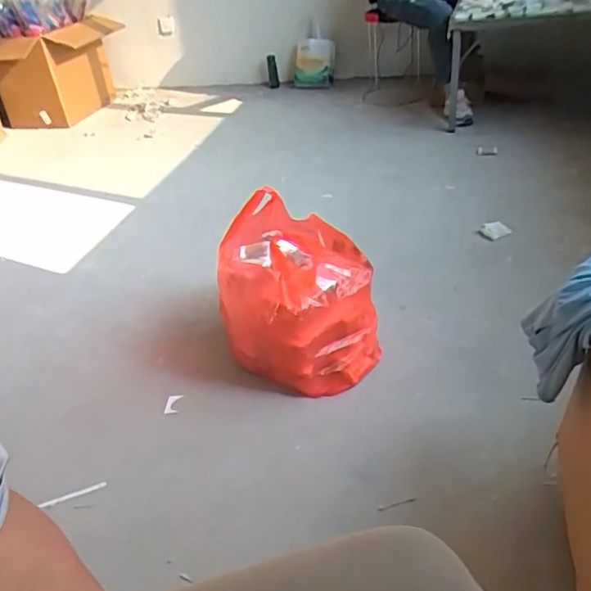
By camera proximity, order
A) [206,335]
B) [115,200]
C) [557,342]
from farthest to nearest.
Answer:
[115,200], [206,335], [557,342]

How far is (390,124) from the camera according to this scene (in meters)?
2.696

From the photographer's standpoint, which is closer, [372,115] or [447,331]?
[447,331]

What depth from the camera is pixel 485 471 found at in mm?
1077

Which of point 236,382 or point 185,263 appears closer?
point 236,382

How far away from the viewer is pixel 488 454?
1101mm

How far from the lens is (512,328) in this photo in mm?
1371

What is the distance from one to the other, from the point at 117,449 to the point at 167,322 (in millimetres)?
411

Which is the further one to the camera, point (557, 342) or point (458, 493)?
point (458, 493)

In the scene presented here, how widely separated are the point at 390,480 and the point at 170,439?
1.602 ft

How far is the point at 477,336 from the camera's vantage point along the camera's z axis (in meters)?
1.444

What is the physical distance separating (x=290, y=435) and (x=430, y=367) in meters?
0.421

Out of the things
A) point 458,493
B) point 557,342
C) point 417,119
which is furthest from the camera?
point 417,119

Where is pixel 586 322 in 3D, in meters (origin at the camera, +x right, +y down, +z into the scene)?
(0.412, 0.038, 0.790)

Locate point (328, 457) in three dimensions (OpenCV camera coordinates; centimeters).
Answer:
(6.8, 33.2, 114.1)

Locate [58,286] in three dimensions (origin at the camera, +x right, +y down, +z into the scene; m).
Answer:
(-0.754, -0.027, 1.775)

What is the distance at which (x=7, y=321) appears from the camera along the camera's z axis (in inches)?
65.32

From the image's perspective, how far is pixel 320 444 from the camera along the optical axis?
3.822ft

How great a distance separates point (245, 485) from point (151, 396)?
1.137 ft

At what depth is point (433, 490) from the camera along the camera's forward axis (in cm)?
107.6

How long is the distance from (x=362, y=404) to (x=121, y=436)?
0.560 metres

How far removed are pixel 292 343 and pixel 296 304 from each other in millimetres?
87

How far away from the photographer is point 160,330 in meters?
1.552
